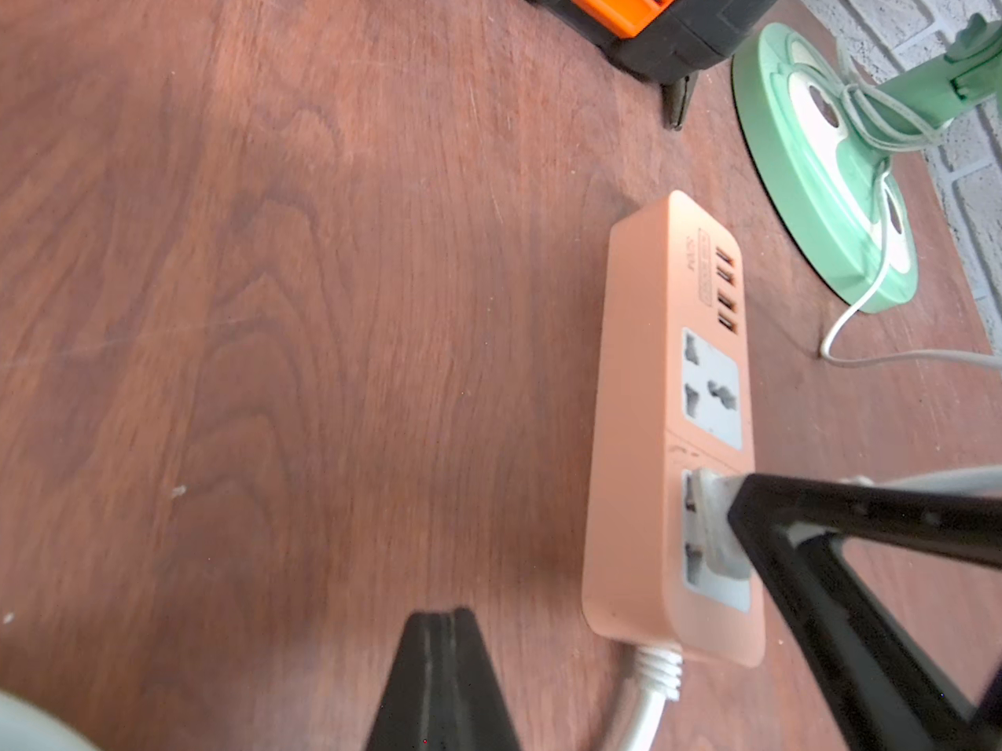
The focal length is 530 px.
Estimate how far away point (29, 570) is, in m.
0.095
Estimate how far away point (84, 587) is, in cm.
9.9
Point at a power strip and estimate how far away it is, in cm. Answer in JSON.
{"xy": [662, 592], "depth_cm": 14.4}
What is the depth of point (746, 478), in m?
0.150
